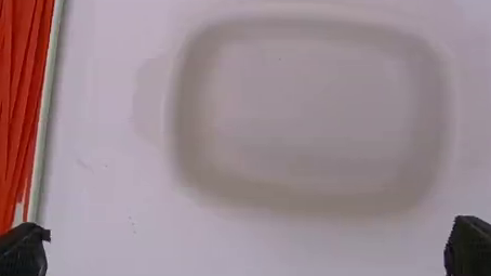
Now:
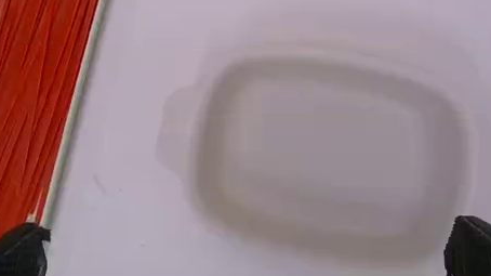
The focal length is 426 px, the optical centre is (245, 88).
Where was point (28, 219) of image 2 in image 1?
[18, 209]
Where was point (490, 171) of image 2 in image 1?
[478, 110]
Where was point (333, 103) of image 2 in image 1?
[310, 57]
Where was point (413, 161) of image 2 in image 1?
[398, 108]
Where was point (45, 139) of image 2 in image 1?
[23, 125]
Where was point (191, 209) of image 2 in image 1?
[177, 180]
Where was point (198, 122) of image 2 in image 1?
[170, 91]
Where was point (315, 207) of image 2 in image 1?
[301, 165]
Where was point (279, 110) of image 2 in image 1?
[255, 71]
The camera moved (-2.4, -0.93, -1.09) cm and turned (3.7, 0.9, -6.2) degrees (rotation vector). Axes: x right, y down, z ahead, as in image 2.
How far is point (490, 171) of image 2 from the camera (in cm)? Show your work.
Same point in image 1: (478, 110)
Lens distortion: small
Corrected for the turn = (478, 110) rotated by (-3.7, -0.9, 6.2) degrees = (466, 162)
Disparity in x = 466 − 490 = -24 px
Pixels from centre = 466 − 245 = 221 px
Depth = (focal length × move right − pixels from centre × move ahead) / disparity = (426 × (-2.4) − 221 × (-1.09)) / (-24) = (-1022.4 − (-240.89)) / (-24) = -781.51 / (-24) = 32.6 cm
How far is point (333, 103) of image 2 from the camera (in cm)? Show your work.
Same point in image 1: (310, 57)
Lens distortion: small
Corrected for the turn = (310, 57) rotated by (-3.7, -0.9, 6.2) degrees = (305, 91)
Disparity in x = 305 − 333 = -28 px
Pixels from centre = 305 − 245 = 60 px
Depth = (focal length × move right − pixels from centre × move ahead) / disparity = (426 × (-2.4) − 60 × (-1.09)) / (-28) = (-1022.4 − (-65.4)) / (-28) = -957 / (-28) = 34.2 cm
